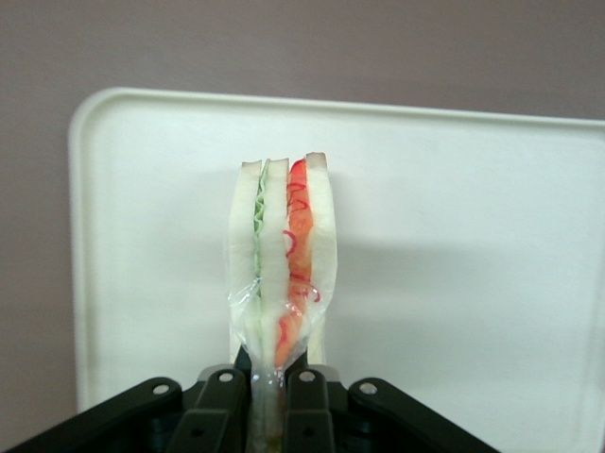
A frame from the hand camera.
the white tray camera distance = 26.5 cm
